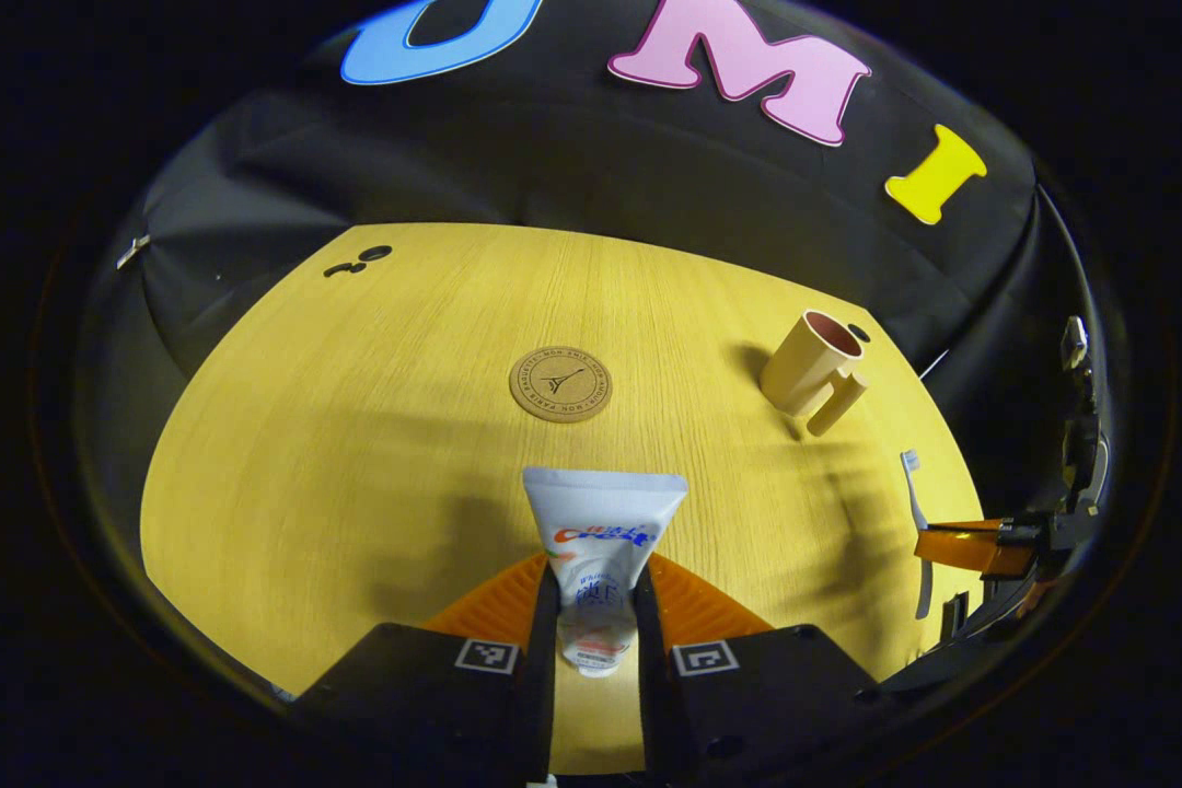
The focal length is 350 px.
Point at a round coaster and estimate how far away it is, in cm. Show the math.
Position in the image: (560, 379)
Edge pixels: (510, 384), (611, 384)
Apparent span = 611 - 510 = 101 px
Real span ≈ 8.9 cm
Distance = focal length * real span / apparent span = 350 * 8.9 / 101 = 30.8 cm
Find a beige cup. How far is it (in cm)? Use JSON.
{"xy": [808, 370], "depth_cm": 28.9}
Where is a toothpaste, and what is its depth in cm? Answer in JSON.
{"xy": [604, 512], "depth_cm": 9.5}
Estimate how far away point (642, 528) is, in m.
0.097
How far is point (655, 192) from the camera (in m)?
0.434
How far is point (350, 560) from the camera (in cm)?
16.6
